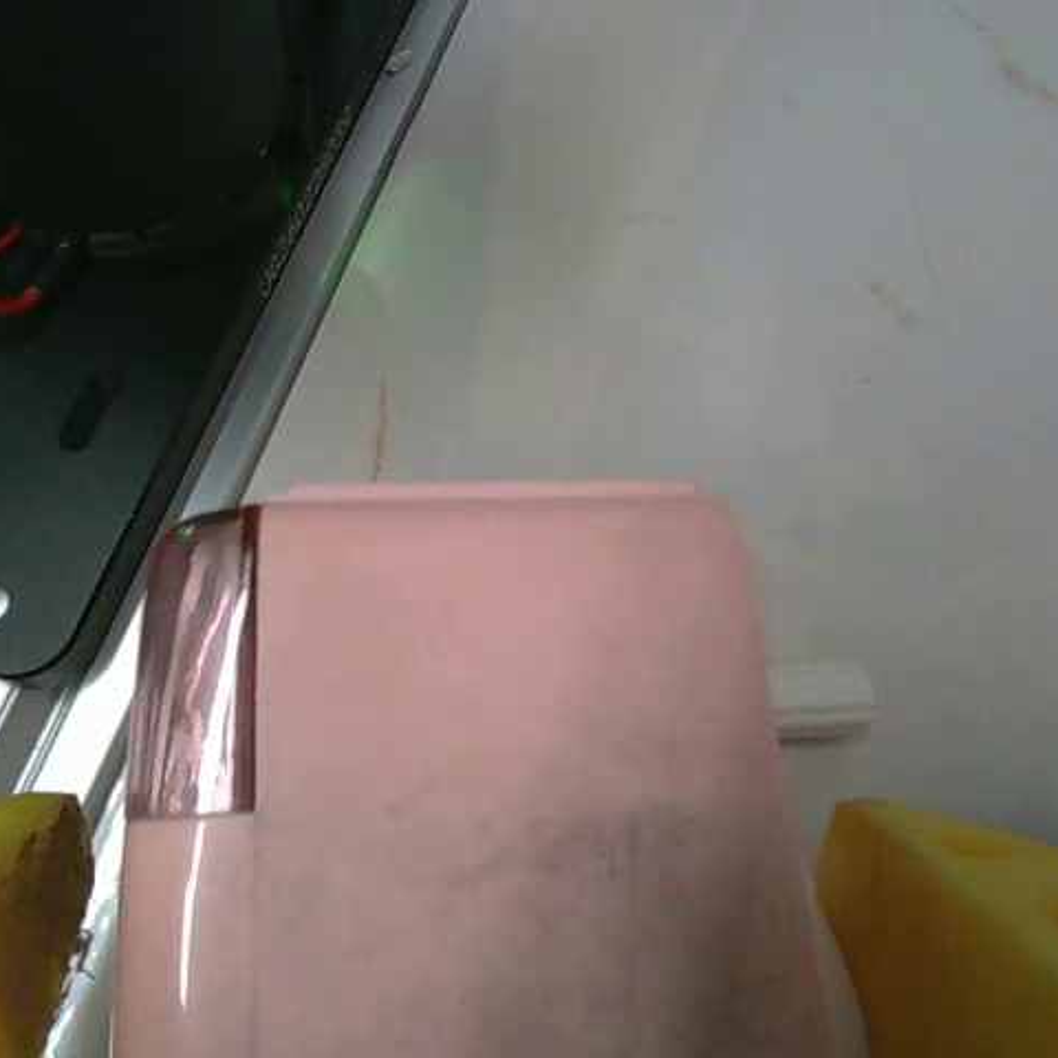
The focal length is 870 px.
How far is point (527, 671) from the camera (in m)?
0.084
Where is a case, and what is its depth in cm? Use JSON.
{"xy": [470, 772], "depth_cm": 8.1}
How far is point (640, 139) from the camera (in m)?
0.176
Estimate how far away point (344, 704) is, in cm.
8.2
